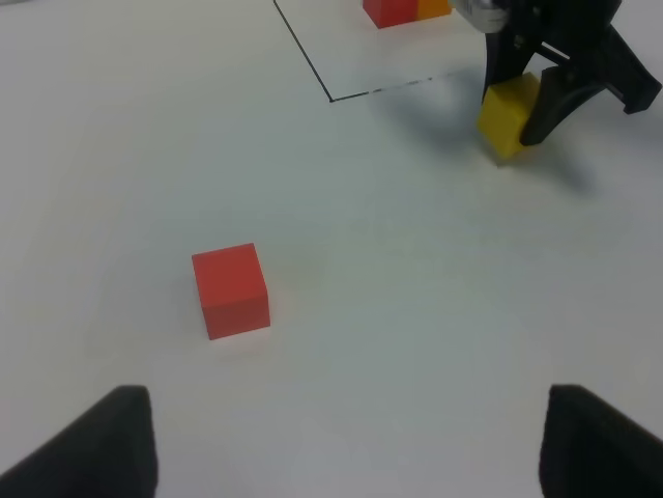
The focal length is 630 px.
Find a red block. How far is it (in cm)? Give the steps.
Pixel: (229, 274)
Opposite edges: (223, 249), (242, 332)
Span in the image = √((242 - 223)² + (332 - 249)²) = 85 px
Actual span ≈ 5.4 cm
Depth = focal length × actual span / span in the image = 630 × 5.4 / 85 = 40.0 cm
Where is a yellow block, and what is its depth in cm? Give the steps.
Pixel: (510, 101)
Opposite edges: (497, 152), (515, 78)
Span in the image = √((515 - 497)² + (152 - 78)²) = 76 px
Actual span ≈ 5.7 cm
Depth = focal length × actual span / span in the image = 630 × 5.7 / 76 = 47.2 cm
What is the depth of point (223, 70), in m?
0.565
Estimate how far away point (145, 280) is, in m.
0.429
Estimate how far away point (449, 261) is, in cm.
44.6
